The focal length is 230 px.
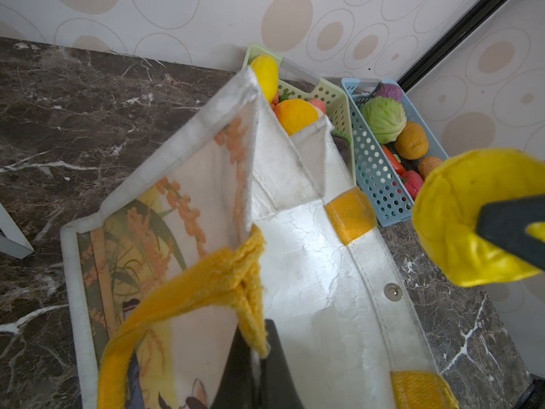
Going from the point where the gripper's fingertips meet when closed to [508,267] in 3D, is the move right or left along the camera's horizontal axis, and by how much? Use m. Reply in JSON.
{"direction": "right", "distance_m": 0.122}

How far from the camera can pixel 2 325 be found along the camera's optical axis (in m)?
0.195

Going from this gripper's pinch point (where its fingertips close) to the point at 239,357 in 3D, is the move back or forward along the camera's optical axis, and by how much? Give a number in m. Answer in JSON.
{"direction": "back", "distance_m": 0.022}

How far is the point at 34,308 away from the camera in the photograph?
0.209 metres

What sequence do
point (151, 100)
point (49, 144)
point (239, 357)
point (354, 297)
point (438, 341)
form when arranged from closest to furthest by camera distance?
1. point (239, 357)
2. point (354, 297)
3. point (49, 144)
4. point (151, 100)
5. point (438, 341)

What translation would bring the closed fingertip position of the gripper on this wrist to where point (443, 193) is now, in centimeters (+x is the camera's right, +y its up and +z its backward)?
(10.2, 5.7, -4.0)

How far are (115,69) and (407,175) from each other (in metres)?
0.579

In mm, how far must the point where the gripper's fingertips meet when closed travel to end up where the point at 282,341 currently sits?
100

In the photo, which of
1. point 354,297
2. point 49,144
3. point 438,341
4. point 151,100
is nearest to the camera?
point 354,297

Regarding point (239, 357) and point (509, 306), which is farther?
point (509, 306)

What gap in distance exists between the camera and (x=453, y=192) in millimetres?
131

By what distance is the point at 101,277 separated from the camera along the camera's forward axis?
0.232 meters

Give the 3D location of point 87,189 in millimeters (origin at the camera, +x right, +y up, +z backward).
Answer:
(-235, 17, -269)

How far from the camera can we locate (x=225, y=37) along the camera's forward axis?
430 millimetres

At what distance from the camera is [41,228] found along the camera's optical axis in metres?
0.234

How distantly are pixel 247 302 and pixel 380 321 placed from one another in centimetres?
17.8

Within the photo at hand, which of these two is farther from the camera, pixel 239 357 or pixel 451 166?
pixel 451 166

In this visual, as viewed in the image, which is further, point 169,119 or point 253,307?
point 169,119

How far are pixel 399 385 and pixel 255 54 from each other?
1.501ft

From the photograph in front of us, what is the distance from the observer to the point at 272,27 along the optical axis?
17.61 inches

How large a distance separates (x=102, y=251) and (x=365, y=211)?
0.271m

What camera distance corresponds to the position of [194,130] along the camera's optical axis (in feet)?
0.372

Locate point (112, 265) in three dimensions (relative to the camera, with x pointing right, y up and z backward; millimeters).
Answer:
(-160, -57, -215)

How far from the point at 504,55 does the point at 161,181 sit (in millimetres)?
763

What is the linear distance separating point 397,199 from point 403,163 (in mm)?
168

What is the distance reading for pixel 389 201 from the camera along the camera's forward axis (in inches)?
17.72

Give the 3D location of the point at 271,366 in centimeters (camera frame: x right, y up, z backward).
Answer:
(0.0, -4.5, -6.8)
